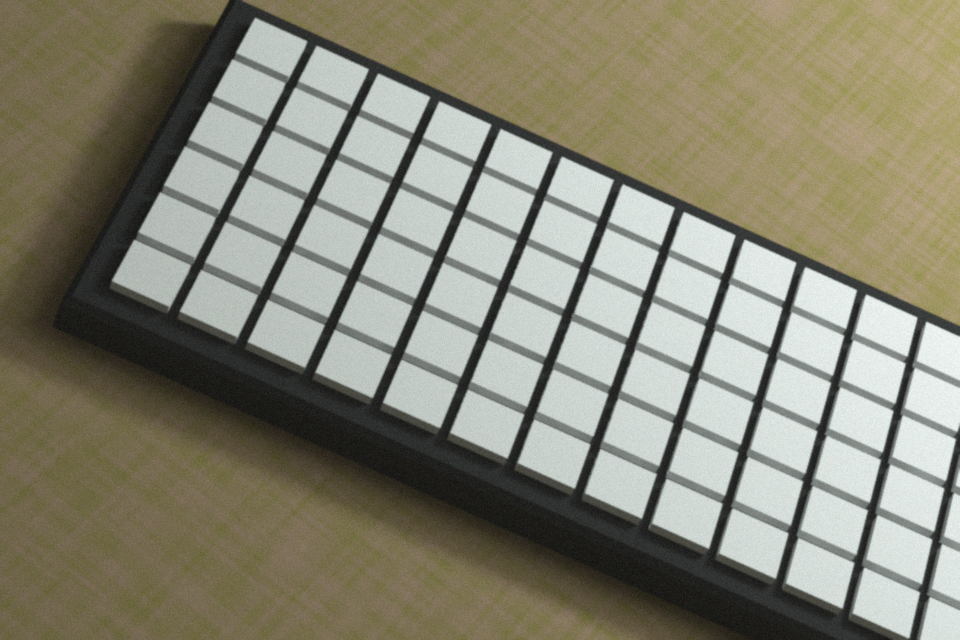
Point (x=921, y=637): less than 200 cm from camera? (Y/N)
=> Y
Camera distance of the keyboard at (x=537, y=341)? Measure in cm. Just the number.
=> 77.4
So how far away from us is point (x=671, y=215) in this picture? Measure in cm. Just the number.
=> 81.9
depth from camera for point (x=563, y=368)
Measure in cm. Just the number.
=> 77.2
